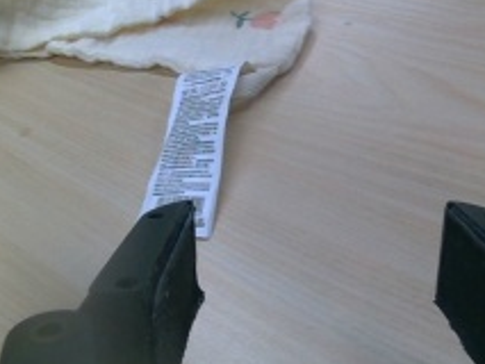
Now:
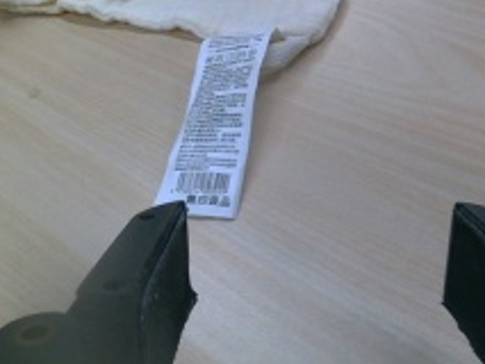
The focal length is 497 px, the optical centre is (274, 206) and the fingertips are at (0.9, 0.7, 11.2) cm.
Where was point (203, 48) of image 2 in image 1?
[179, 83]
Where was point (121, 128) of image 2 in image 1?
[105, 160]
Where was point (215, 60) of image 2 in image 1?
[190, 92]
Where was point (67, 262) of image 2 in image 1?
[55, 287]
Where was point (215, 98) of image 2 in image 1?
[189, 128]
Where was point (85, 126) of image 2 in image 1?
[71, 159]
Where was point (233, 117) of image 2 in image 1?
[206, 144]
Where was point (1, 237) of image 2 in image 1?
out of view
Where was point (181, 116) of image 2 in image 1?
[159, 146]
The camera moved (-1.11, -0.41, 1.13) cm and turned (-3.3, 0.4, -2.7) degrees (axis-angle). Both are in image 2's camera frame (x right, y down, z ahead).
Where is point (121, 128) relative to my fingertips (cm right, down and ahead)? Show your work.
Same point in image 1: (105, 160)
Lens distortion: small
Without the rotation = (105, 160) rotated by (3.3, -0.4, 2.7) degrees = (103, 123)
Shift in x = 103 - 121 = -18 px
Pixels from centre = 103 - 274 = -171 px
Depth = (focal length * move right - pixels from centre * move ahead) / shift = (497 * (-1.11) - (-171) * 1.13) / (-18) = (-551.67 - (-193.23)) / (-18) = -358.44 / (-18) = 19.9 cm
Right of the camera = (x - centre x) * depth / focal length = (121 - 274) * 19.9 / 497 = -6.1 cm
Down from the camera = (y - centre y) * depth / focal length = (128 - 206) * 19.9 / 497 = -3.1 cm
From the fingertips = (right, down, depth) - fingertips = (-6.1, -3.1, 19.9) - (0.9, 0.7, 11.2) = (-7.0, -3.8, 8.7) cm
Between the fingers? no
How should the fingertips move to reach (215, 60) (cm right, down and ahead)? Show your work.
Same point in image 1: (190, 92)
Lens distortion: small
Without the rotation = (190, 92) rotated by (3.3, -0.4, 2.7) degrees = (191, 57)
Shift in x = 191 - 215 = -24 px
Pixels from centre = 191 - 274 = -83 px
Depth = (focal length * move right - pixels from centre * move ahead) / shift = (497 * (-1.11) - (-83) * 1.13) / (-24) = (-551.67 - (-93.79)) / (-24) = -457.88 / (-24) = 19.1 cm
Right of the camera = (x - centre x) * depth / focal length = (215 - 274) * 19.1 / 497 = -2.3 cm
Down from the camera = (y - centre y) * depth / focal length = (60 - 206) * 19.1 / 497 = -5.6 cm
From the fingertips = (right, down, depth) - fingertips = (-2.3, -5.6, 19.1) - (0.9, 0.7, 11.2) = (-3.2, -6.3, 7.9) cm
Between the fingers? no
